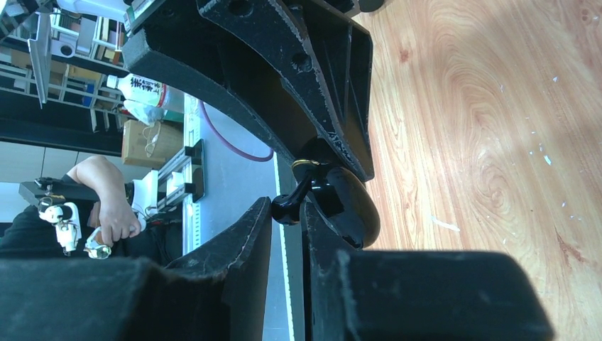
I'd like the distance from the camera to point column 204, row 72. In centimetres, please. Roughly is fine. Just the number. 13
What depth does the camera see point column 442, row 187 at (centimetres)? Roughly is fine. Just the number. 32
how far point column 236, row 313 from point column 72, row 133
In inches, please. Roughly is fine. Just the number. 185
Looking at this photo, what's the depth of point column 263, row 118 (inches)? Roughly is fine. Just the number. 6
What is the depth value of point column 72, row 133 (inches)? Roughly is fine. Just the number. 149
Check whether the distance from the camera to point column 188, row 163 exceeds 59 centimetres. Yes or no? yes
